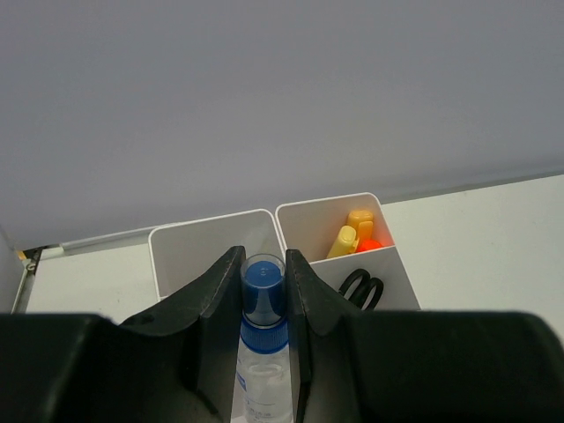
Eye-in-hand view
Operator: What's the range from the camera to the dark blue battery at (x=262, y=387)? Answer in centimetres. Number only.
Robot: Dark blue battery not found
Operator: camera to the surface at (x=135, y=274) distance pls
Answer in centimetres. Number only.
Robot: 39.1
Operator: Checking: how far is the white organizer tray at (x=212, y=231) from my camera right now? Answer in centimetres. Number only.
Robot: 26.8
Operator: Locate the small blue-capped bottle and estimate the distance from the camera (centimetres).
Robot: (x=263, y=284), 12.3 centimeters
